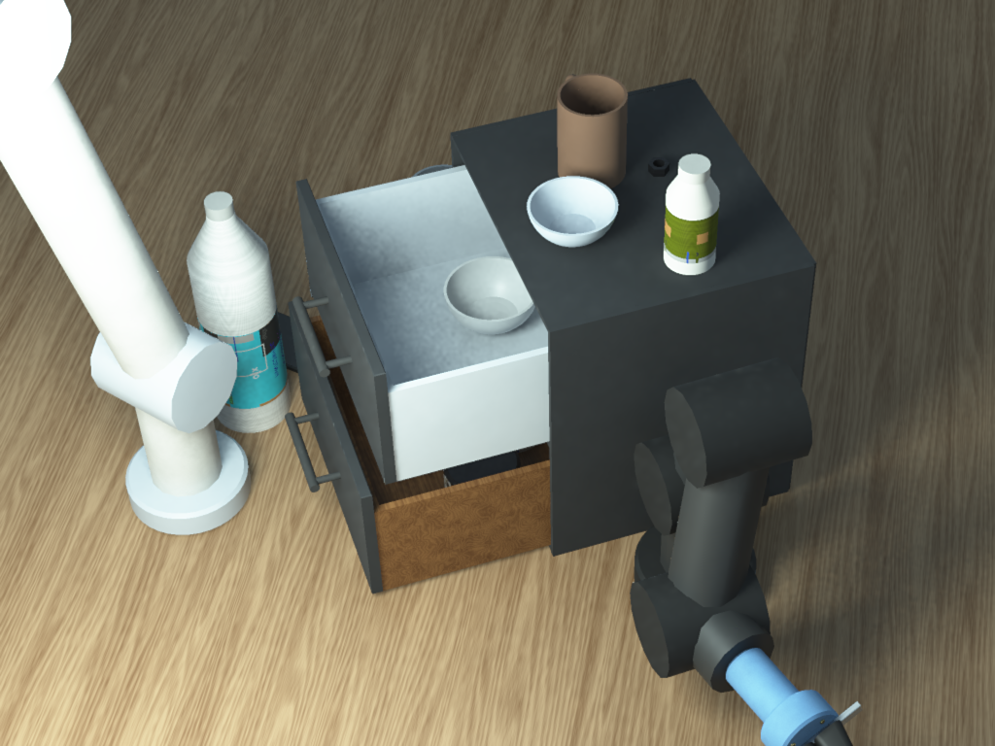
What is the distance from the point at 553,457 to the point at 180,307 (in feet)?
2.037

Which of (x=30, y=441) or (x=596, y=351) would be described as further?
(x=30, y=441)

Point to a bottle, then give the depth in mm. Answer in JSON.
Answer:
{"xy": [240, 314], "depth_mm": 2120}

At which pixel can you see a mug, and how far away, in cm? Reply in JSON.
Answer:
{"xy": [592, 128], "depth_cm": 195.4}

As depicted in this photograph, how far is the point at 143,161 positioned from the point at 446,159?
40.1 centimetres

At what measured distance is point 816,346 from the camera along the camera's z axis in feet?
7.625

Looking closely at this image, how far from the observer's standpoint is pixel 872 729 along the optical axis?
1.949 m

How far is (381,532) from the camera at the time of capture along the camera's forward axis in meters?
2.014

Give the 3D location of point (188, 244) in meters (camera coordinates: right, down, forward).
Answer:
(-0.390, -0.162, 2.483)

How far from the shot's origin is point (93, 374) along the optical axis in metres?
2.045

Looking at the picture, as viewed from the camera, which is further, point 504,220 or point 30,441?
point 30,441

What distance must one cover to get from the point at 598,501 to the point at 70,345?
702mm

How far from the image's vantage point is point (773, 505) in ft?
7.069

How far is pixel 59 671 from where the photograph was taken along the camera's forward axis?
2.026 metres

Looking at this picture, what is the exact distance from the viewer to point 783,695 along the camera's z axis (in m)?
1.807

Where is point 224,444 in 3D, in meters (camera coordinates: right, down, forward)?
(-0.304, 0.080, 2.194)

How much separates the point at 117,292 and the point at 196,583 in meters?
0.376

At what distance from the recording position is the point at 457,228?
2158 mm
